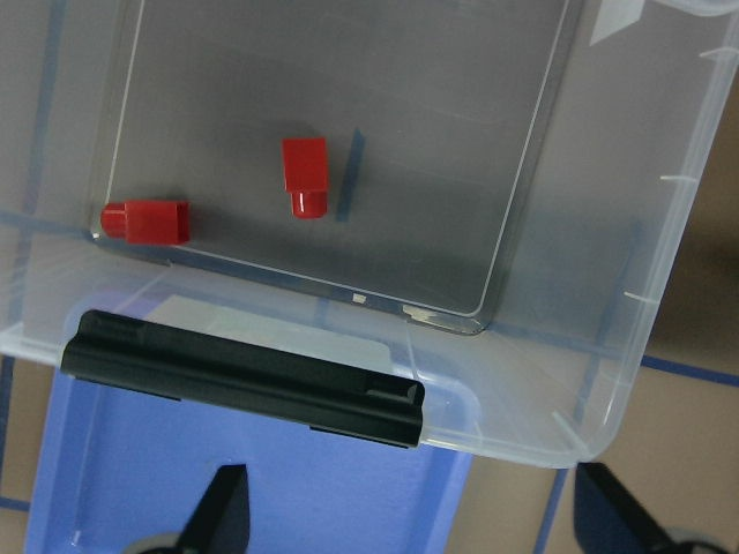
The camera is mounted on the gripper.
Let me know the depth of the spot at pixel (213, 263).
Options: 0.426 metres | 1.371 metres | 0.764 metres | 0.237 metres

0.426 metres

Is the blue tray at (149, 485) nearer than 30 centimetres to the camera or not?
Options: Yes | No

No

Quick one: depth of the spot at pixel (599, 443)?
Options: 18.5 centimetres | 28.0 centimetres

28.0 centimetres

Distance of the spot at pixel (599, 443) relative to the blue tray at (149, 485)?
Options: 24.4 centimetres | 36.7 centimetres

36.7 centimetres

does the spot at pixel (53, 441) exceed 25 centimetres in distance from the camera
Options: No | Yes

Yes

